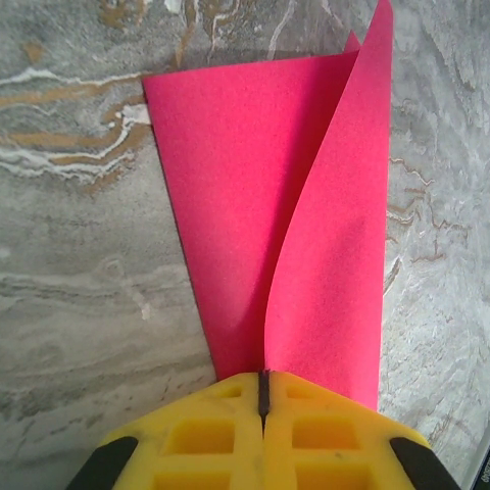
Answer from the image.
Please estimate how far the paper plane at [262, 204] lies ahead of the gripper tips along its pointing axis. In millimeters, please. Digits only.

17

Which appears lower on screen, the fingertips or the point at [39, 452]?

the point at [39, 452]

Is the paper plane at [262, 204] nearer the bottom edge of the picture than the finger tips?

no

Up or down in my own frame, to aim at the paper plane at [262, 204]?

up

